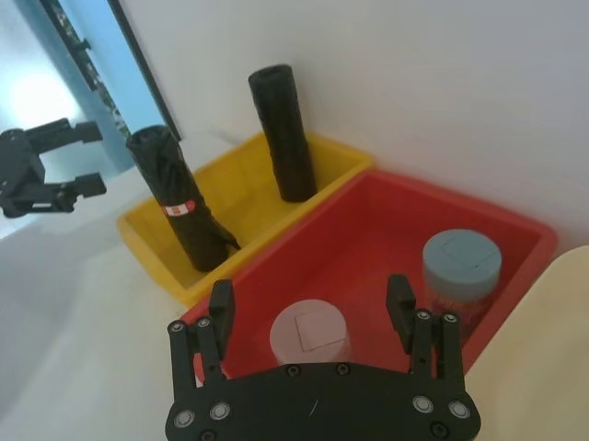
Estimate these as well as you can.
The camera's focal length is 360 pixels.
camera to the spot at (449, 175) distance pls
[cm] About 33.2 centimeters.
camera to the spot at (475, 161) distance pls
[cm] About 30.5 centimeters.
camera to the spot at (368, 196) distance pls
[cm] About 37.5 centimeters.
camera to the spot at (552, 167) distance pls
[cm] About 25.7 centimeters.
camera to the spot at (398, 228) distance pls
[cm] About 37.0 centimeters.
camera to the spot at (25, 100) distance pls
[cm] About 164.8 centimeters.
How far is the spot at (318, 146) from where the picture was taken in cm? I'd estimate 43.0 centimeters.
